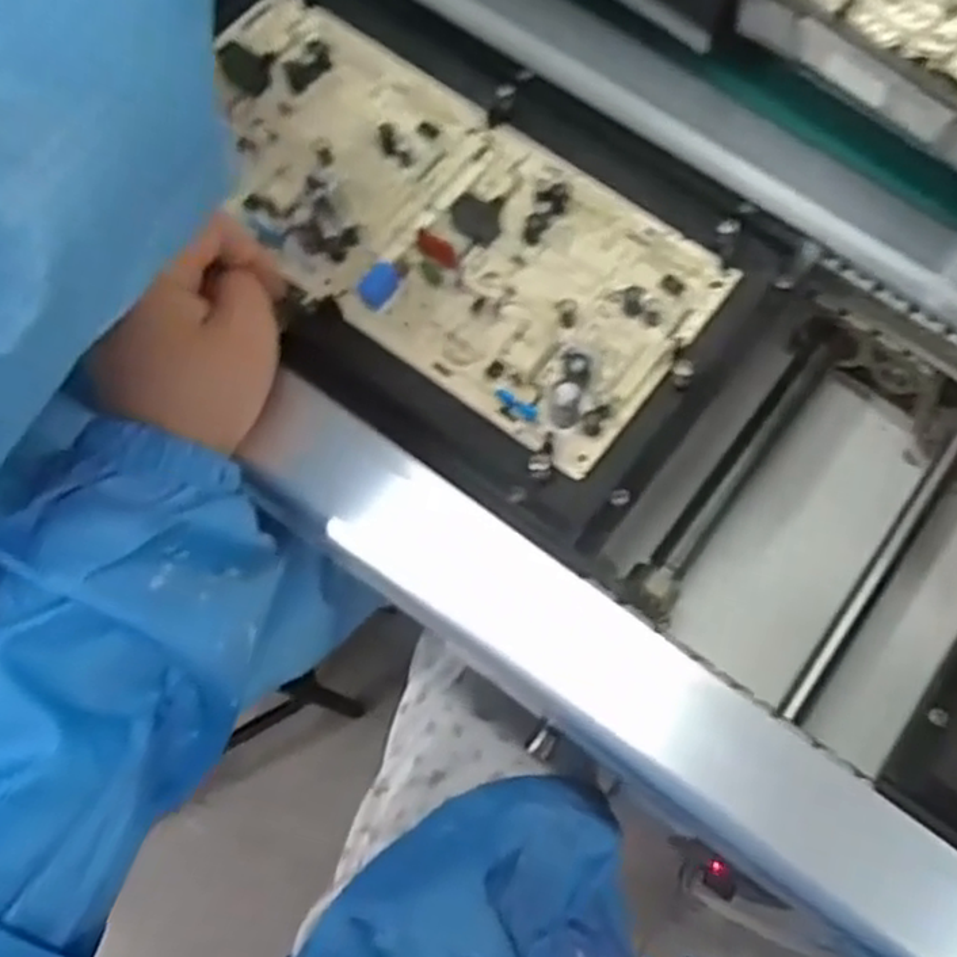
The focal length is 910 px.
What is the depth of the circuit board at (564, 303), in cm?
41.3
